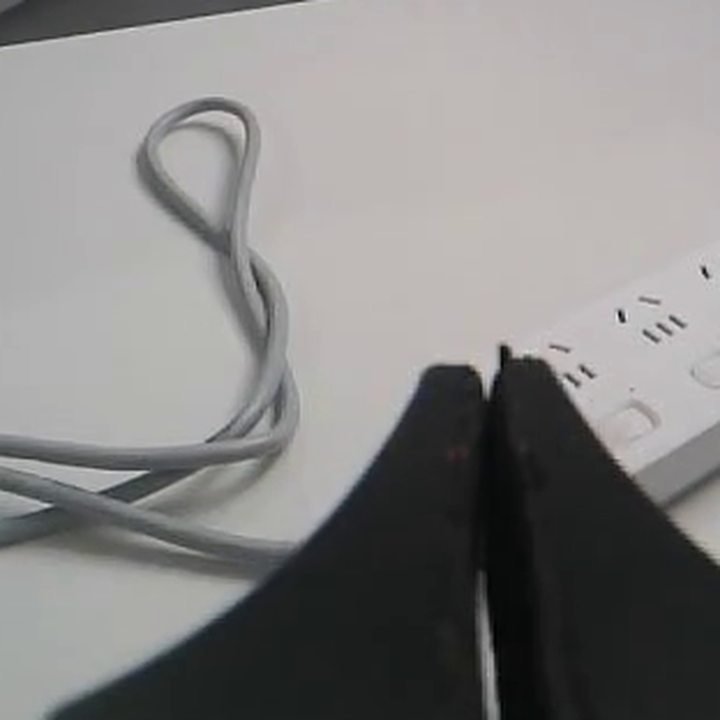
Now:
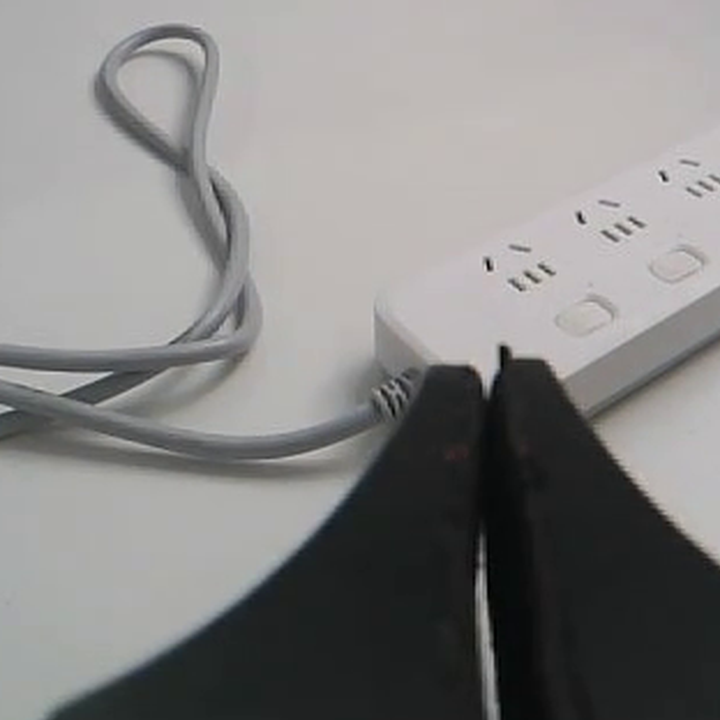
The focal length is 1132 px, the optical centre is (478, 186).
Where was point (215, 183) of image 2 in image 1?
[255, 267]
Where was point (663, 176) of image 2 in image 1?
[705, 272]
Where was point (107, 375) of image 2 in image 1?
[143, 473]
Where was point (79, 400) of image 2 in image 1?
[115, 498]
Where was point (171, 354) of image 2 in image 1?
[208, 452]
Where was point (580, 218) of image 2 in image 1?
[621, 315]
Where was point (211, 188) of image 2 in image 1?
[251, 272]
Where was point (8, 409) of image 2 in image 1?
[46, 506]
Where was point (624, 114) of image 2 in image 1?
[663, 198]
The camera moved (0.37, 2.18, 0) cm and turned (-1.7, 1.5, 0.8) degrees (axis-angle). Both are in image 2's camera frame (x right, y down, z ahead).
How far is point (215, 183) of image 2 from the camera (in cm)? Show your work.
Match in image 1: (255, 267)
Lens distortion: small
Without the rotation = (255, 267) rotated by (1.7, -1.5, -0.8) degrees = (225, 237)
Disparity in y = 237 − 183 = 54 px
Pixels from centre = 237 − 186 = 51 px
Depth = (focal length × move down − pixels from centre × move ahead) ÷ disparity = (1132 × 2.18 − 51 × 0) ÷ 54 = (2467.76 − 0) ÷ 54 = 2467.76 ÷ 54 = 45.7 cm
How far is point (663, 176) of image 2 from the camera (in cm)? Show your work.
Match in image 1: (705, 272)
Lens distortion: small
Without the rotation = (705, 272) rotated by (1.7, -1.5, -0.8) degrees = (675, 235)
Disparity in y = 235 − 176 = 59 px
Pixels from centre = 235 − 186 = 49 px
Depth = (focal length × move down − pixels from centre × move ahead) ÷ disparity = (1132 × 2.18 − 49 × 0) ÷ 59 = (2467.76 − 0) ÷ 59 = 2467.76 ÷ 59 = 41.8 cm
